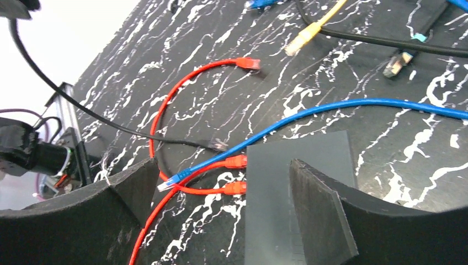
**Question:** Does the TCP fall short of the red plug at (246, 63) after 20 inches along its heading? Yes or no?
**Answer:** no

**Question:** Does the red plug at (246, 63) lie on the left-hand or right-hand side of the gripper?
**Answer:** right

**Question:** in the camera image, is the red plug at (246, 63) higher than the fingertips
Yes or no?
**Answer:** yes

